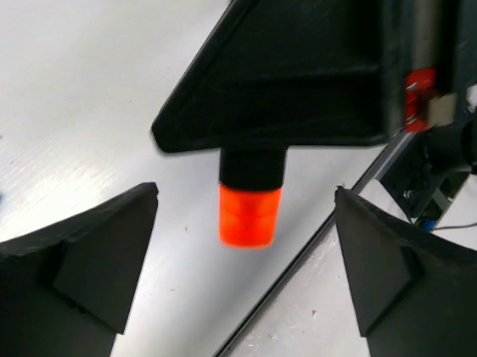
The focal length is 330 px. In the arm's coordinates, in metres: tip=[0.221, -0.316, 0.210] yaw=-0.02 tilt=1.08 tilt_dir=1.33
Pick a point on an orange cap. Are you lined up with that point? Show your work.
Orange cap: at (251, 214)
Spot straight below the gripper: (243, 193)
Gap right in the picture ≈ 0.000 m
Gap up in the picture ≈ -0.009 m
Picture right, in the arm's axes = (cos(yaw), sin(yaw)) = (cos(-0.02), sin(-0.02)) = (1.000, -0.020)
Picture up, in the arm's axes = (-sin(yaw), cos(yaw)) = (0.020, 1.000)
Move = gap right × picture right + gap up × picture up = 0.000 × (1.000, -0.020) + (-0.009) × (0.020, 1.000) = (0.000, -0.009) m
New position = tip + move = (0.221, -0.316) + (0.000, -0.009) = (0.221, -0.325) m
Length of the move = √(0.000² + (-0.009)²) = 0.009 m
Lined up (within 0.02 m)? 0.009 < 0.02, so yes
